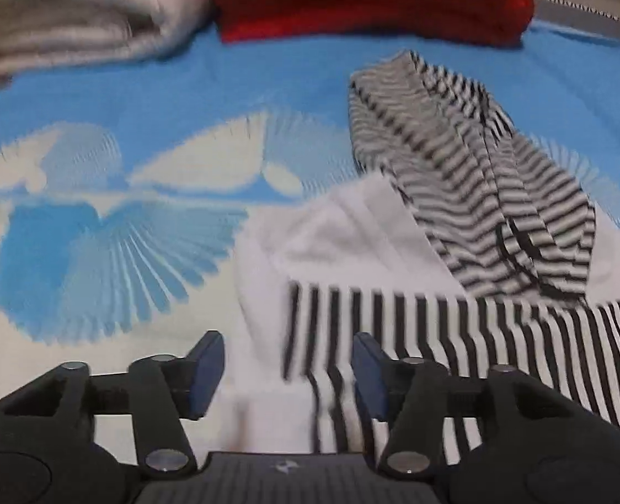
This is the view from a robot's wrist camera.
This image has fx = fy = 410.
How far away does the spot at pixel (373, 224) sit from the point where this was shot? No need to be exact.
33 cm
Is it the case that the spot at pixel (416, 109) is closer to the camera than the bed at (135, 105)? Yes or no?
yes
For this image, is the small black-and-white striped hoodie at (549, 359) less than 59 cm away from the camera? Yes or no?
yes
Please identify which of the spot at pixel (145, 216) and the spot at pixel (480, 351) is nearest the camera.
the spot at pixel (480, 351)
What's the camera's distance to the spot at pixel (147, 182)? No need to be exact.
40 cm
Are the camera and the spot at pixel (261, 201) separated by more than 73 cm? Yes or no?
no
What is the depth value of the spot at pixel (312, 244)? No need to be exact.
33 cm
